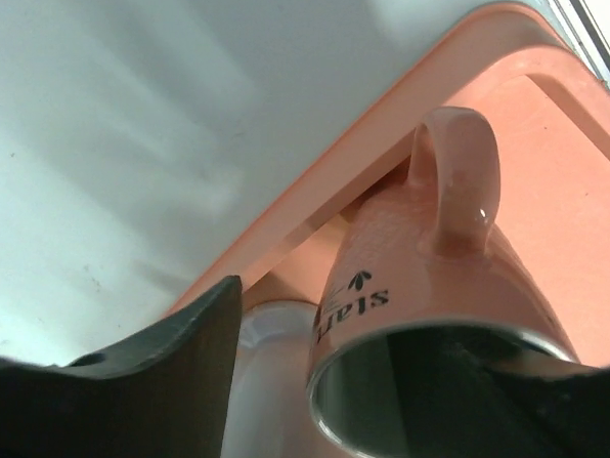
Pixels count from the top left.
**Question:** Tell me how far it is between pixel (76, 319) and the orange tray at (319, 195). (in mm)
**Answer:** 208

**Question:** Tell me how far it is between pixel (16, 81) and the pink mug at (434, 265). (in mm)
**Answer:** 189

**Question:** Tell me how far it is between pixel (571, 257) and pixel (528, 341). (in mm)
**Answer:** 121

**Question:** Tell me how far it is between pixel (391, 189) and pixel (112, 153). (in mm)
**Answer:** 134

**Question:** Can you tell if the orange tray at (319, 195) is closer to the camera than the pink mug at (434, 265)?
**Answer:** No

**Question:** What is the depth value of pixel (276, 34) (mm)?
**Answer:** 152

**Question:** What's the z-distance of pixel (528, 341) from the camera (mm)?
**Answer:** 81

